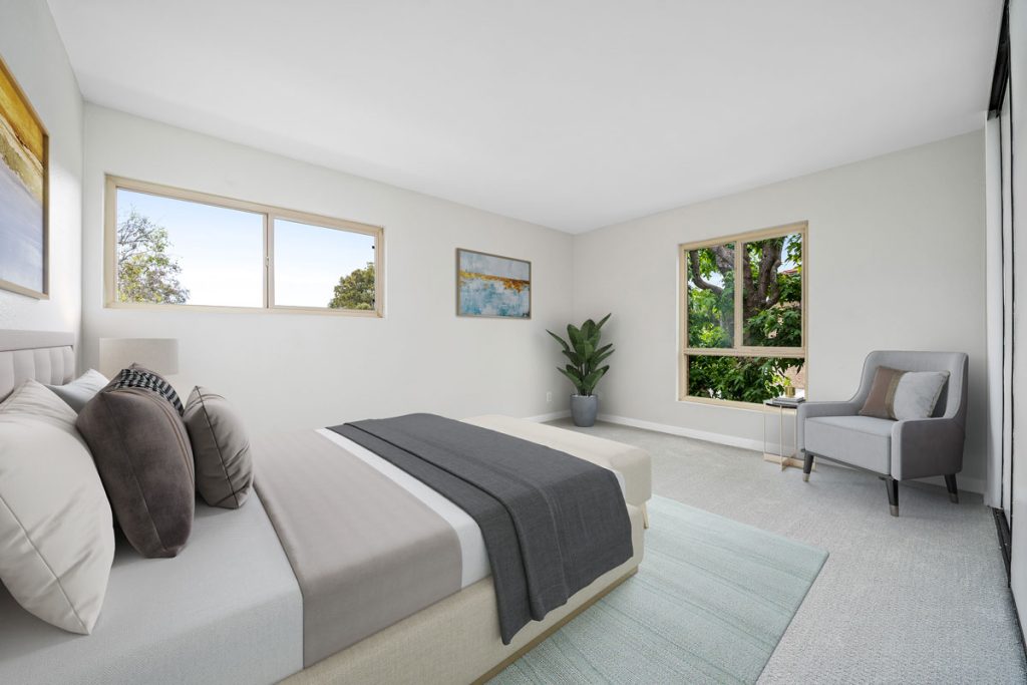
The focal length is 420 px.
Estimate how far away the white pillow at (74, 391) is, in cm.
150.0
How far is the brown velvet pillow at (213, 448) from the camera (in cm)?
132.0
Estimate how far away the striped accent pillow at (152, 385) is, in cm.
149.5
